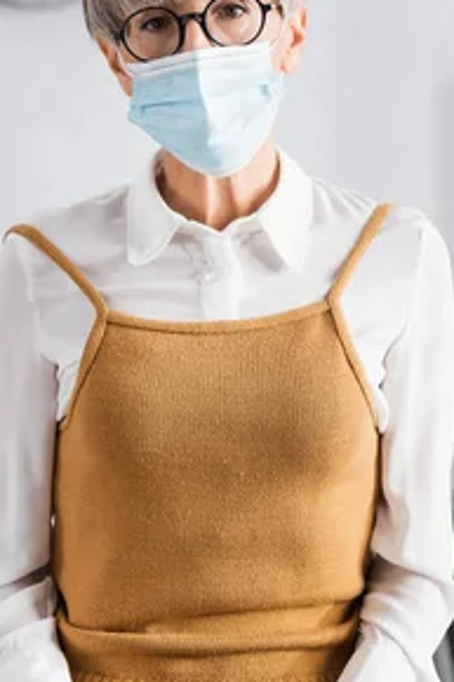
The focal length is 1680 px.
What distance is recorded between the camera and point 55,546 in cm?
147

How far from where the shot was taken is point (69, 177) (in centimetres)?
293

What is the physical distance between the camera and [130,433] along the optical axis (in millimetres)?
1354

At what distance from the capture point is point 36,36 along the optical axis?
2.92 metres

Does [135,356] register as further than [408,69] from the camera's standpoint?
No

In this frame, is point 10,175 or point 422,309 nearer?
point 422,309

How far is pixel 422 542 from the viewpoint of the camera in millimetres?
1422

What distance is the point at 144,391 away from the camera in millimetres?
1356

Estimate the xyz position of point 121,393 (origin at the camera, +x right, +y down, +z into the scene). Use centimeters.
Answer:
(-9, 4, 136)

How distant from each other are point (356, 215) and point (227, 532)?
31 centimetres

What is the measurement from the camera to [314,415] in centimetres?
135

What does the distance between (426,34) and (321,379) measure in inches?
68.1

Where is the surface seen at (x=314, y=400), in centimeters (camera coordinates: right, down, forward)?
(7, 5, 136)

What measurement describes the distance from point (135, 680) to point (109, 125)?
1712 mm

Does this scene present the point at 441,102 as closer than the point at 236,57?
No

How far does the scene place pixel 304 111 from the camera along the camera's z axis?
2.96m

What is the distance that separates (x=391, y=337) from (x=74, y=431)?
0.28 m

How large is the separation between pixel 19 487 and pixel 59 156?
5.12 ft

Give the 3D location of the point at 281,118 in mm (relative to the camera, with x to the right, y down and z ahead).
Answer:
(94, -389, 2970)

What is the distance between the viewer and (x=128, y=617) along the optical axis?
1.37 metres
